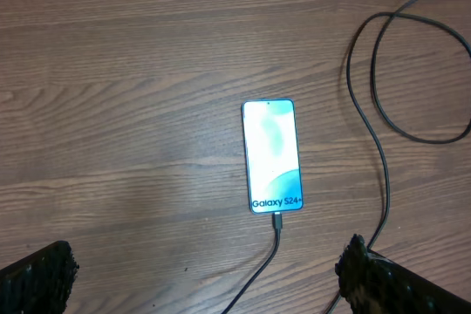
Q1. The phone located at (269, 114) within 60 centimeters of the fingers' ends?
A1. yes

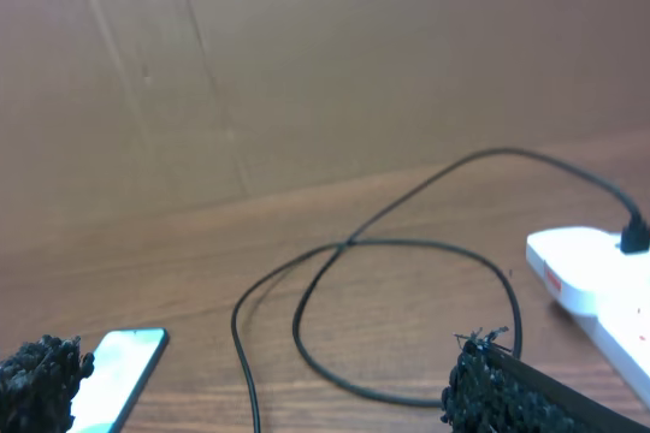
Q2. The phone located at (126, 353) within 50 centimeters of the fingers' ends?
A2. yes

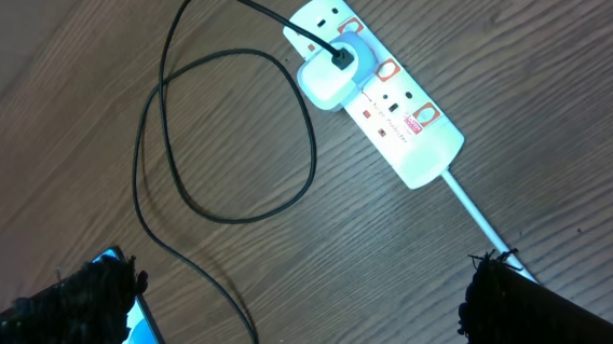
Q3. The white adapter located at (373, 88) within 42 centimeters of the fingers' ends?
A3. yes

